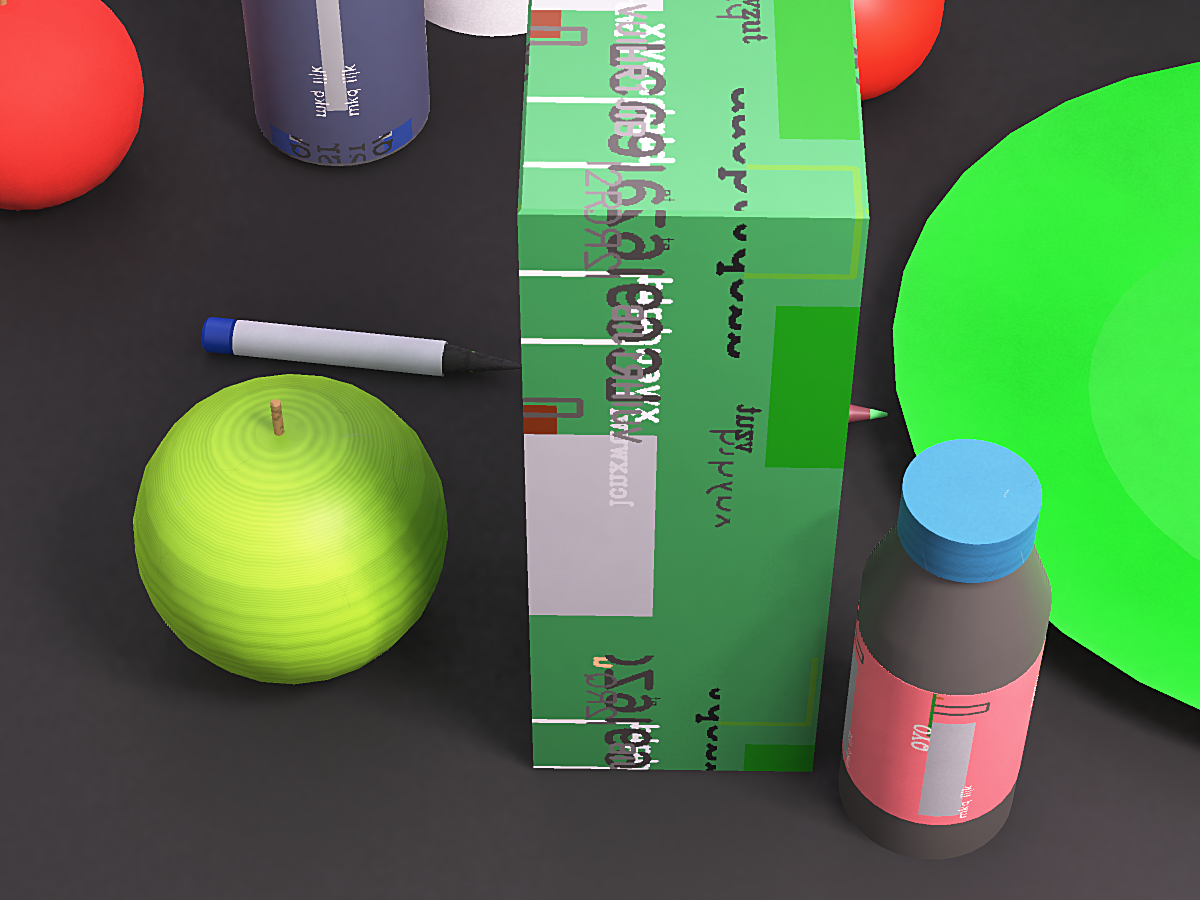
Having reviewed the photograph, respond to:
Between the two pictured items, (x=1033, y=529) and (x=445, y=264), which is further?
(x=445, y=264)

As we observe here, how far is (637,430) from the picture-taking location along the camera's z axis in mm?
578

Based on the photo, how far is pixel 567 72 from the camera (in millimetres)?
559

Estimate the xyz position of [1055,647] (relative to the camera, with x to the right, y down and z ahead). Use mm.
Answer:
(117, 51, 698)

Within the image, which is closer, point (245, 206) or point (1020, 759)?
point (1020, 759)

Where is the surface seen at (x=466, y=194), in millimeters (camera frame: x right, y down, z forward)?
(-40, -76, 810)

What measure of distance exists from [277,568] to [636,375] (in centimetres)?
11.9

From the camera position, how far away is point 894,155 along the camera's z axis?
82.2cm

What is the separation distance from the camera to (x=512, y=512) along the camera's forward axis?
728 mm

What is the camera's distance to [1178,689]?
664 millimetres

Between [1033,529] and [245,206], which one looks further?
[245,206]

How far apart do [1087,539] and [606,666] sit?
0.474 feet

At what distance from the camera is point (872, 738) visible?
0.631 m

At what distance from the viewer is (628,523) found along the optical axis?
60.1 cm

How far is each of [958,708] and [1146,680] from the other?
7.8 cm

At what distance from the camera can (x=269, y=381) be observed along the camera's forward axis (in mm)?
669

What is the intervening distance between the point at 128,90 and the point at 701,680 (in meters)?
0.263
